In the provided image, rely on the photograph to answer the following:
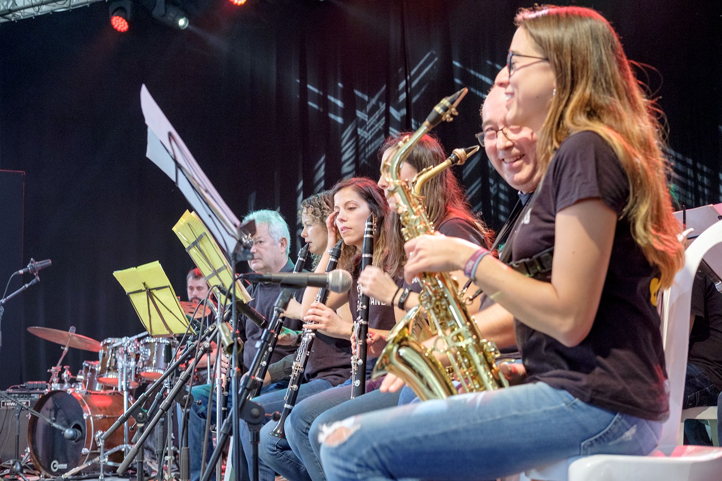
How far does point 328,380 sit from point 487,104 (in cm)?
168

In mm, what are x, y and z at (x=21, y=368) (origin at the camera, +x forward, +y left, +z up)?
(8172, 4182, -1577)

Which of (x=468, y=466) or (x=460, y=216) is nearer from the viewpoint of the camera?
(x=468, y=466)

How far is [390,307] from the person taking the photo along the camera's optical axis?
3307 millimetres

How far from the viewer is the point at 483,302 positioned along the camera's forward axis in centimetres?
230

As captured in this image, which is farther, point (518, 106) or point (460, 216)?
point (460, 216)

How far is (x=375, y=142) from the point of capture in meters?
6.75

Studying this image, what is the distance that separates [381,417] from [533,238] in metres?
0.53

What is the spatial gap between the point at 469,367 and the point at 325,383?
185cm

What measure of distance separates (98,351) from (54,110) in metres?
3.43

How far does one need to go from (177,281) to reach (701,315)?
593 centimetres

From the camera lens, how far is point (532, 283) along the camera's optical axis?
1.40m

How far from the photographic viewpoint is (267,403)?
11.7 ft

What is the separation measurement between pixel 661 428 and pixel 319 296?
6.95 ft

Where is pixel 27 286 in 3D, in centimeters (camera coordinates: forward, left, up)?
(681, 342, -48)

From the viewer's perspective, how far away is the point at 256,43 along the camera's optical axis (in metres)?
7.71

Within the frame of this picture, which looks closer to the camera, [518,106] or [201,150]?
[518,106]

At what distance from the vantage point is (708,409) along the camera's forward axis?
2.98 meters

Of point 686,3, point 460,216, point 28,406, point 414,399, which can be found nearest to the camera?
point 414,399

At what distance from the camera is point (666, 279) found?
4.99ft

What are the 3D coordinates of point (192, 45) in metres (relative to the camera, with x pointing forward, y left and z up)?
(8.03, 2.04, 2.36)

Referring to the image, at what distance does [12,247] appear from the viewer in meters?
7.87

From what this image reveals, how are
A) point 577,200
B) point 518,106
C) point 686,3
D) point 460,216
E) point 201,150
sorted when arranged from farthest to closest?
point 201,150
point 686,3
point 460,216
point 518,106
point 577,200
